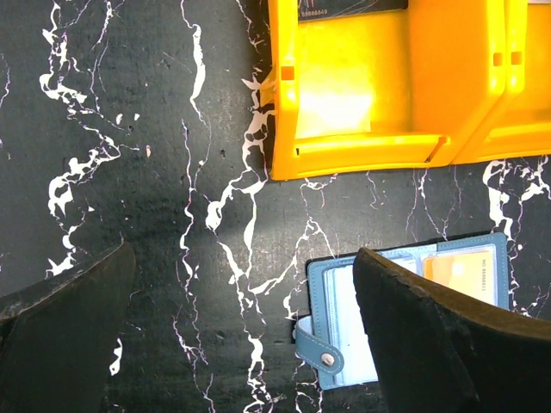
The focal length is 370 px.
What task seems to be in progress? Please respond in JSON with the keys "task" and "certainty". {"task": "possibly picking up the card holder or sorting items into the bins", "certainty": "low"}
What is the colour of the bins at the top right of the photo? The bins are a bright yellow-orange.
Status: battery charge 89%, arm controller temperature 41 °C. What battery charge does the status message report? 89%
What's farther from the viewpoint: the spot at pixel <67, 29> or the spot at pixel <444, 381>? The spot at pixel <67, 29>.
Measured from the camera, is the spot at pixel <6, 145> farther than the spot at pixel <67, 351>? Yes.
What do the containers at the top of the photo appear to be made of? They appear to be made of moulded plastic.
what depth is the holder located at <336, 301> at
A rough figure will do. 0.28 m.
